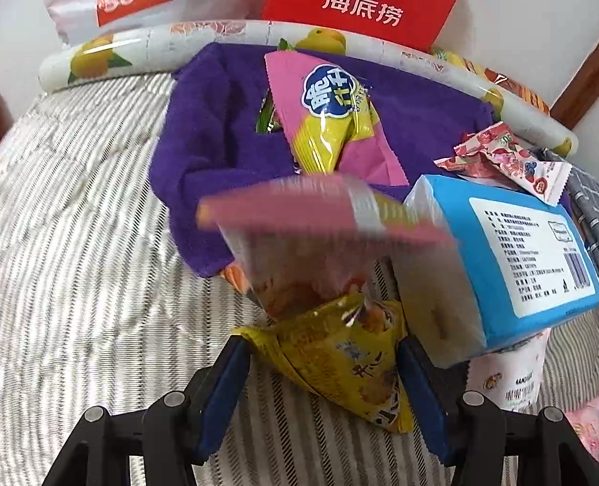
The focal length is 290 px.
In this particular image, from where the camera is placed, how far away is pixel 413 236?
0.087 metres

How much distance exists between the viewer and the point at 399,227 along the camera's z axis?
0.087m

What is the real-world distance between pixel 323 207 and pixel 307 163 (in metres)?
0.084

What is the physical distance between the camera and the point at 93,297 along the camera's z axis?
0.124m

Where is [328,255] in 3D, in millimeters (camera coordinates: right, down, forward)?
(9, 4, 87)

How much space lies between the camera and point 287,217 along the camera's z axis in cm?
7.7

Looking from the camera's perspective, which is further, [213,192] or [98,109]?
[98,109]

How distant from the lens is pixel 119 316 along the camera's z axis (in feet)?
0.401

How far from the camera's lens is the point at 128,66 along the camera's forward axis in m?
0.228

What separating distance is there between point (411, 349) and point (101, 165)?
224 millimetres

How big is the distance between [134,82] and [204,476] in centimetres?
33.8

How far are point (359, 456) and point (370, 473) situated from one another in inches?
0.43

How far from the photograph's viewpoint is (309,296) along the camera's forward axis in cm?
9.8

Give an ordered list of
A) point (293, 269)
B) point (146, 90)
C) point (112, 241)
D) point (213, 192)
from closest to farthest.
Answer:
point (293, 269) → point (213, 192) → point (112, 241) → point (146, 90)

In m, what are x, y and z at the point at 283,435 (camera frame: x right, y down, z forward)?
(-0.008, 0.082, 0.106)

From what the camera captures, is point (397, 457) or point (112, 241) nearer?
point (397, 457)

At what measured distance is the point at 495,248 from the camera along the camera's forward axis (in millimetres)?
111

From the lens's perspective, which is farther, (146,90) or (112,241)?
(146,90)

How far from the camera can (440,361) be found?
0.383ft

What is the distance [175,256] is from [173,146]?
0.187 feet

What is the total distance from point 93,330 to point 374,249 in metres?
0.135

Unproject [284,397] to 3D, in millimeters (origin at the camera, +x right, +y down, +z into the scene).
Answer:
(-8, 68, 116)

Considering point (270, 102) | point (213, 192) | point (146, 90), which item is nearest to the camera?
point (213, 192)
